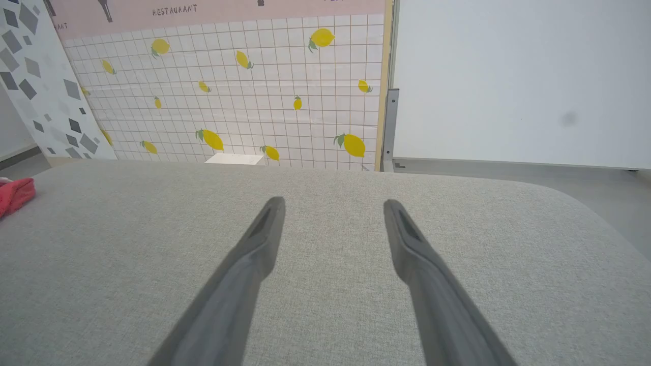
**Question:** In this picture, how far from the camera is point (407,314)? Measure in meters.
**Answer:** Around 0.212 m.

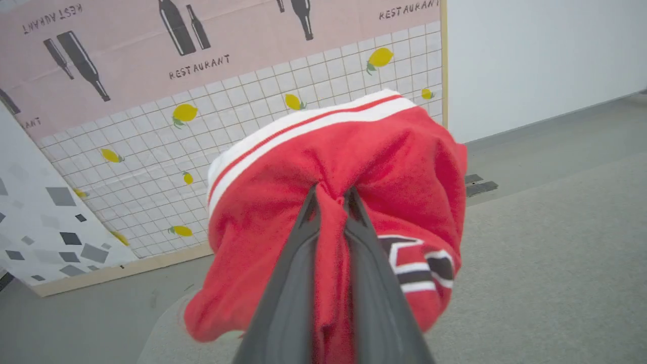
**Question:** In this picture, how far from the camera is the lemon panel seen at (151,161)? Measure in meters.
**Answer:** Around 0.769 m.

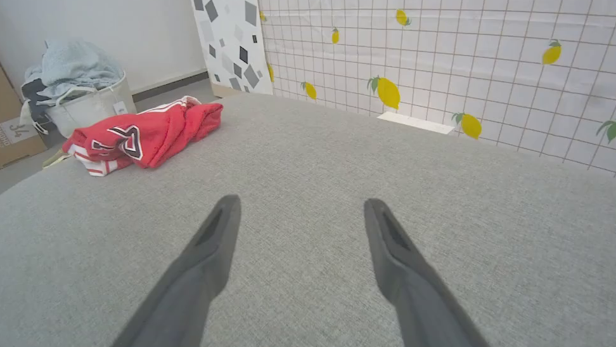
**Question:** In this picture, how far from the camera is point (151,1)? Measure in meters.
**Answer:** Around 1.746 m.

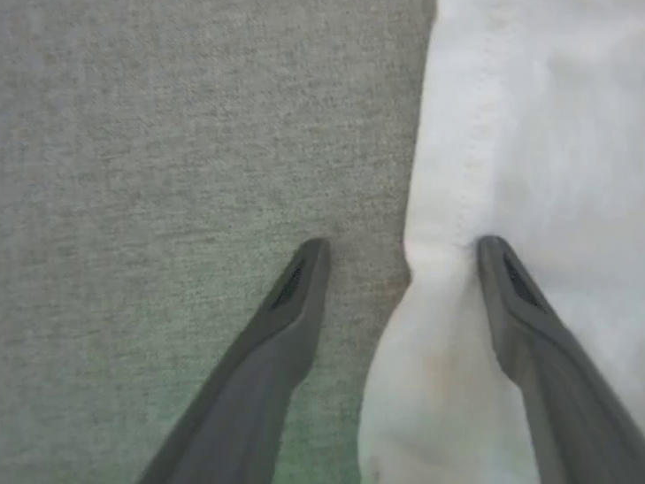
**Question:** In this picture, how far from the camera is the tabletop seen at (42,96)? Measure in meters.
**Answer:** Around 0.114 m.

